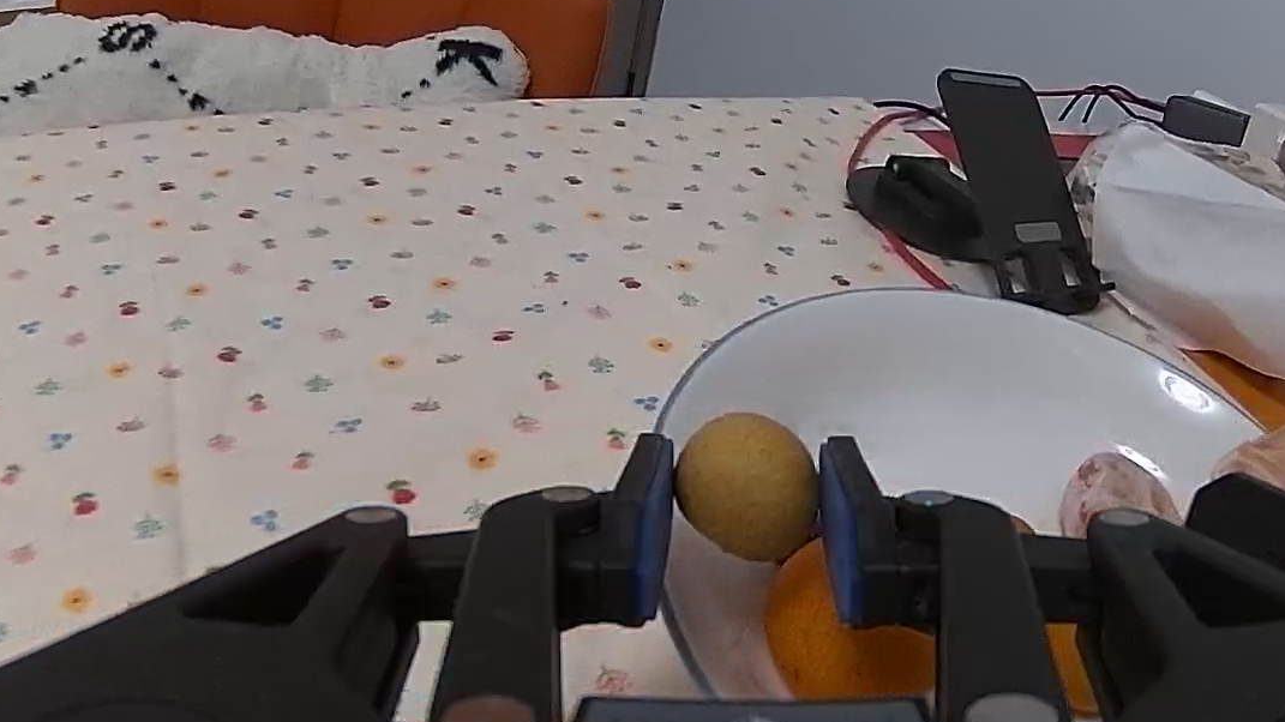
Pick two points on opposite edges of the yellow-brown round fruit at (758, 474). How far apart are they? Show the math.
Physical span: about 2.3 cm
Endpoints: (714, 541), (788, 430)
Apparent span = sqrt((788 - 714)^2 + (541 - 430)^2) = 133 px
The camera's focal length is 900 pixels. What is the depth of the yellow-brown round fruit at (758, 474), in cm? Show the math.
Distance from the camera = focal length * physical span / apparent span = 900 * 2.3 / 133 = 15.6 cm
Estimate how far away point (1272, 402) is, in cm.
35.1
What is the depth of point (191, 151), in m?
0.335
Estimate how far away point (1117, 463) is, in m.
0.250
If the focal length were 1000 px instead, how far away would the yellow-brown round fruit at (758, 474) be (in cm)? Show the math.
Distance from the camera = focal length * physical span / apparent span = 1000 * 2.3 / 133 = 17.3 cm
